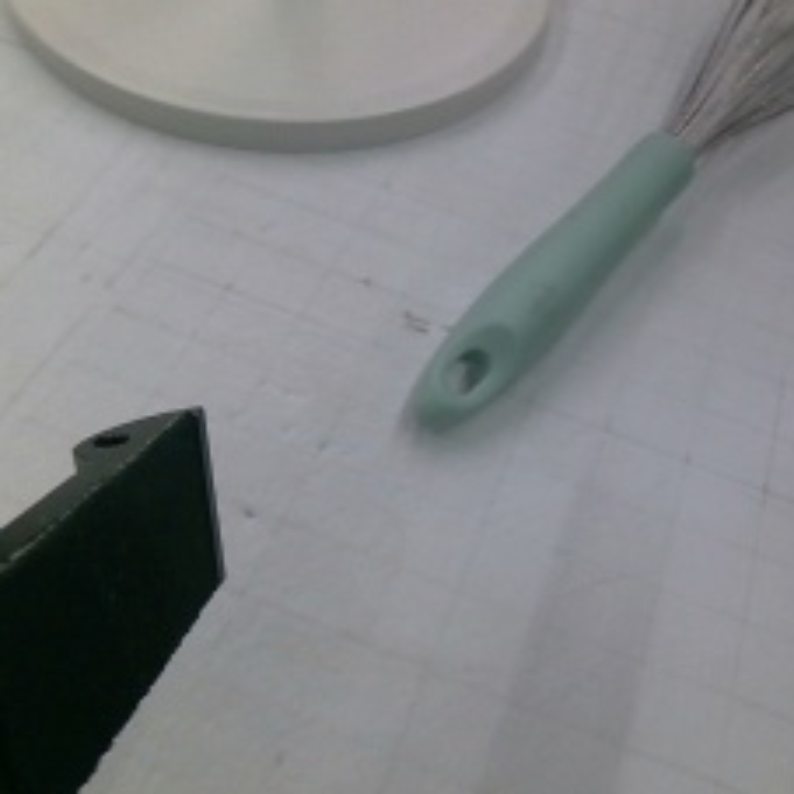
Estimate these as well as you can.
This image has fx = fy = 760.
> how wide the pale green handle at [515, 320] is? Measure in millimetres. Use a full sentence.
The width across the pale green handle at [515, 320] works out to 22mm.
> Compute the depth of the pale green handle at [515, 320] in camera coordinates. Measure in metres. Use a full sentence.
In this image, the depth of the pale green handle at [515, 320] is roughly 0.205m.
